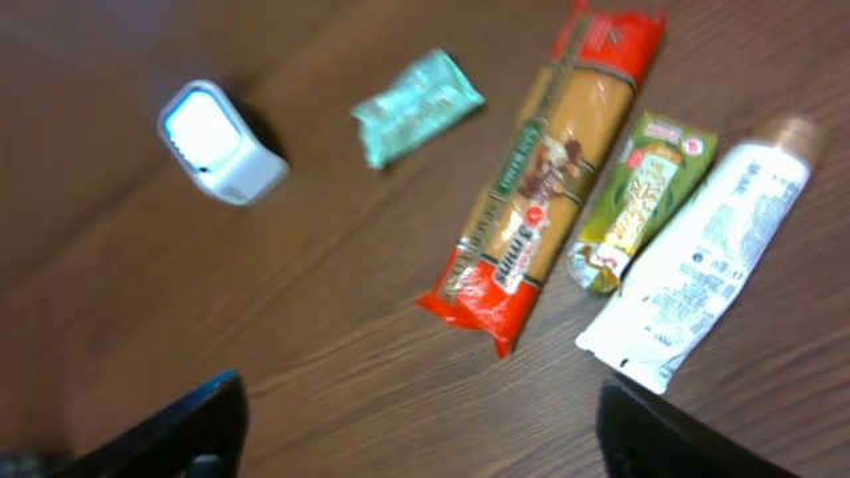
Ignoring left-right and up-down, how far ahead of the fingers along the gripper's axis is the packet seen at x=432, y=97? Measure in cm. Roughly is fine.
38

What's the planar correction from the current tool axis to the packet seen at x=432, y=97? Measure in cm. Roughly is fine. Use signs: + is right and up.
(+1, +2)

